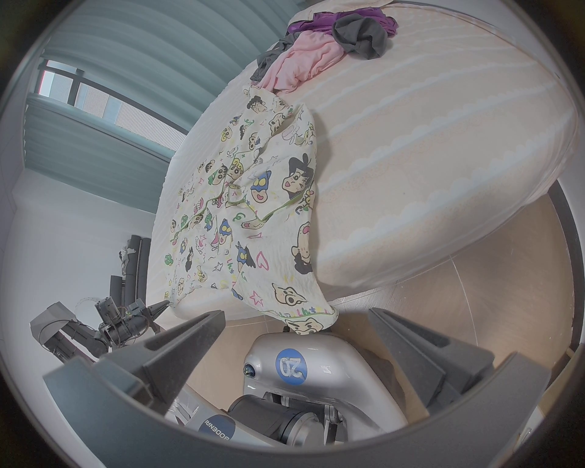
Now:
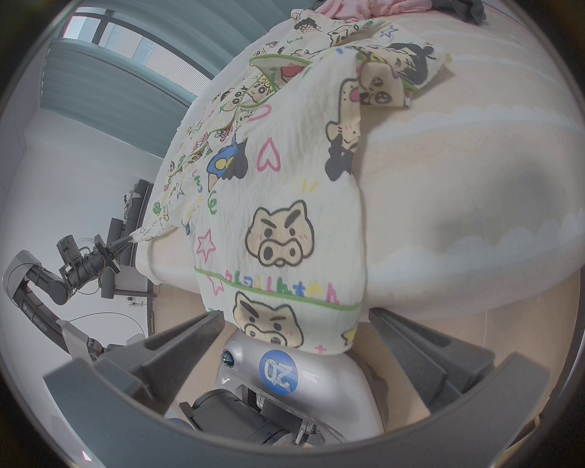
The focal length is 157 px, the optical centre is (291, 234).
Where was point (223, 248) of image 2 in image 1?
[236, 272]
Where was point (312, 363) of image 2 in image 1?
[317, 354]
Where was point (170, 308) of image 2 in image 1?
hidden
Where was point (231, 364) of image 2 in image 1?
[253, 374]
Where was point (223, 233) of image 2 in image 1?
[235, 264]
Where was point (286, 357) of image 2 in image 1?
[294, 352]
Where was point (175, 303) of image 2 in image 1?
hidden
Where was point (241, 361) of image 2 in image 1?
[261, 370]
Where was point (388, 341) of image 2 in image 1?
on the gripper
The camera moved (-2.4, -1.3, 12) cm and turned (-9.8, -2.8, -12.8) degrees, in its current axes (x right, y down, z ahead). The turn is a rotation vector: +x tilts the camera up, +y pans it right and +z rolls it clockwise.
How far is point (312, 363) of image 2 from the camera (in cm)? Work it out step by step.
Same point in image 1: (317, 354)
Lens distortion: too large to triangulate
Estimated depth: about 23.8 cm
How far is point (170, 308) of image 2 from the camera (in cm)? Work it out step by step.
Same point in image 1: hidden, so can't triangulate
Estimated depth: about 123.6 cm
